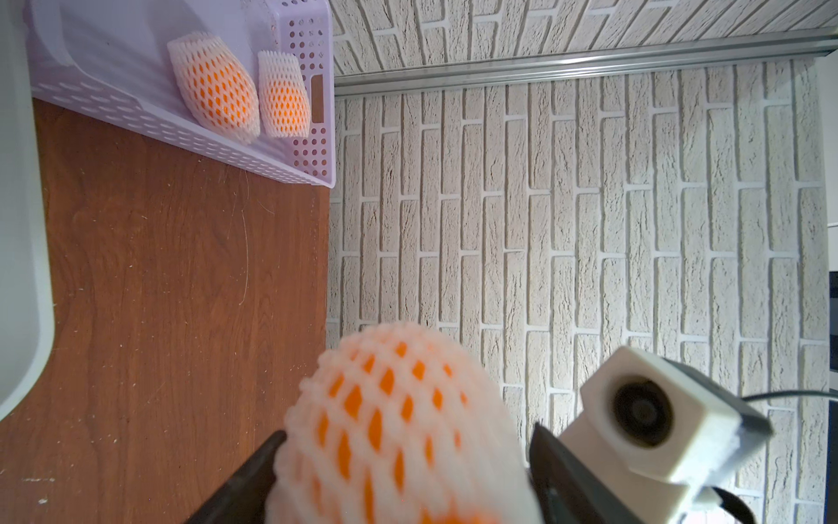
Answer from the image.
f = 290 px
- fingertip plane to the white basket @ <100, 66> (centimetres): 21.1
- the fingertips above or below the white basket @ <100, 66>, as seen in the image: below
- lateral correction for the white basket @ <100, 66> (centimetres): 24.4 to the left
